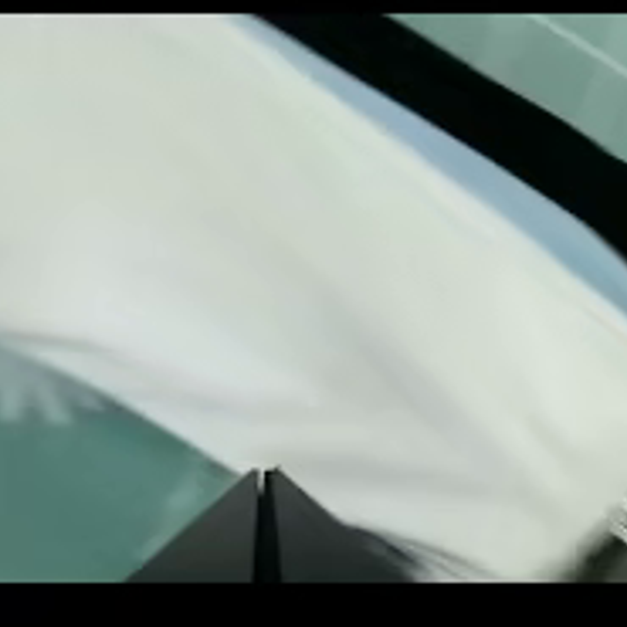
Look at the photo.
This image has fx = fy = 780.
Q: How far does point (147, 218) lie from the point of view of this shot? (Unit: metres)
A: 0.411 metres
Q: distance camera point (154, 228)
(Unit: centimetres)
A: 41.2 centimetres
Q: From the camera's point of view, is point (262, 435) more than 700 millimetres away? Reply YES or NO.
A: NO
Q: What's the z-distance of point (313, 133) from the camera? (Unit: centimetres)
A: 41.0 centimetres
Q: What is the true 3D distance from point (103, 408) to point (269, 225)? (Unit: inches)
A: 5.5 inches
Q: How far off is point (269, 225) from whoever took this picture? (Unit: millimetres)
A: 418 millimetres
